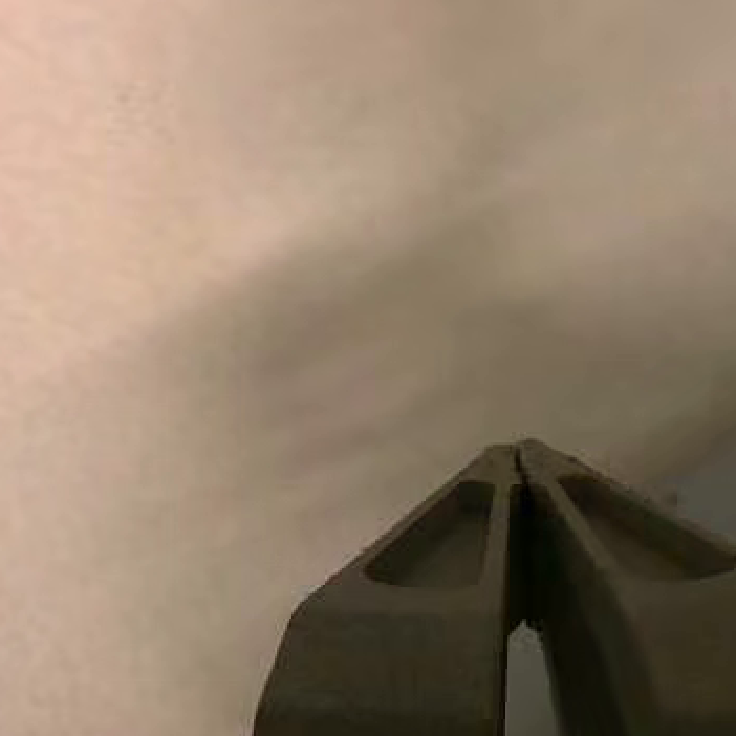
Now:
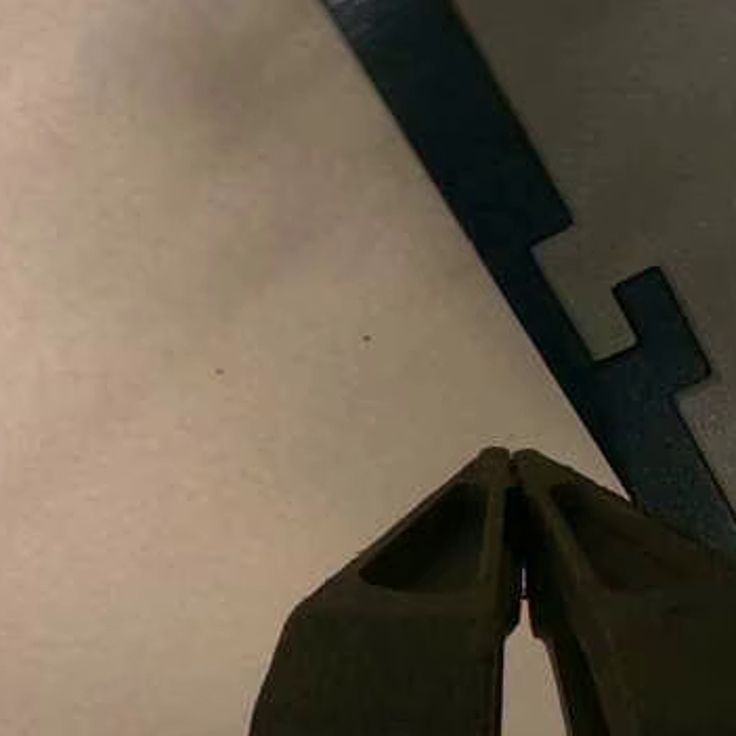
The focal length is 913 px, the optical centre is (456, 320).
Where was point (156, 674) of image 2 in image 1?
out of view
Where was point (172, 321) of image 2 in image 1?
hidden
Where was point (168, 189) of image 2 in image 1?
hidden
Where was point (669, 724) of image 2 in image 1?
on the gripper
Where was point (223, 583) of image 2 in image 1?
out of view
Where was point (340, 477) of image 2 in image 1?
out of view
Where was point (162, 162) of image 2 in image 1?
hidden
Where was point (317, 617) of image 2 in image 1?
on the gripper
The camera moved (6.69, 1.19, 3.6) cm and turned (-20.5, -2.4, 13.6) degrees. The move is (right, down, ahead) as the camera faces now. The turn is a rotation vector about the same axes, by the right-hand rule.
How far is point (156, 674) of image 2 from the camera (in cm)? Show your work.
Match in image 1: out of view, so can't triangulate
Depth by eye ~ 25.3 cm
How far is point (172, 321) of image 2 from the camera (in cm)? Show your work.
Match in image 1: hidden, so can't triangulate
Depth by eye ~ 19.8 cm
